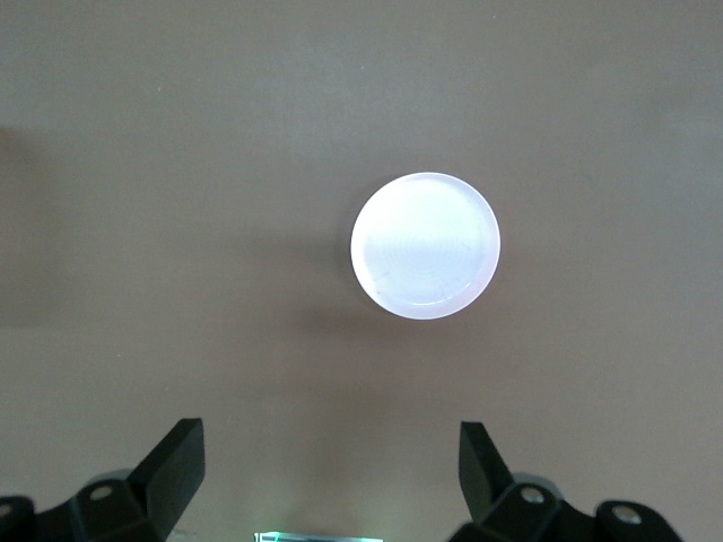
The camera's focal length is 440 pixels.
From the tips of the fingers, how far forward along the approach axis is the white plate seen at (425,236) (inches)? roughly 15.6 inches
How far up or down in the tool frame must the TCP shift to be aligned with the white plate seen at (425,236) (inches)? up: 2.4 inches
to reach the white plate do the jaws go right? yes
